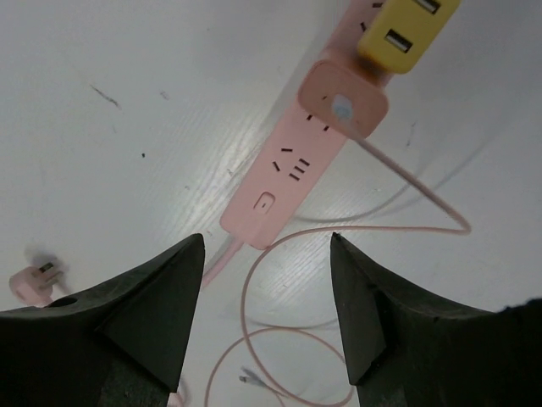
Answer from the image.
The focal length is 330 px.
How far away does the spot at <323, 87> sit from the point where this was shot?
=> The spot at <323, 87> lies at roughly 16.0 cm from the camera.
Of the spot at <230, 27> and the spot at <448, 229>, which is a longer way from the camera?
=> Between the spot at <230, 27> and the spot at <448, 229>, the greater distance from the camera belongs to the spot at <448, 229>.
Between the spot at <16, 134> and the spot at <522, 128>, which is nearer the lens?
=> Looking at the spot at <522, 128> and the spot at <16, 134>, what sits nearer the lens is the spot at <522, 128>.
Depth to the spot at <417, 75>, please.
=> The camera is separated from the spot at <417, 75> by 21.5 cm.
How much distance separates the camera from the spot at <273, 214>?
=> The z-distance from the camera to the spot at <273, 214> is 24.3 cm.
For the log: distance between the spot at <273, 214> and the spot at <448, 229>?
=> The real-world distance between the spot at <273, 214> and the spot at <448, 229> is approximately 13.5 cm.
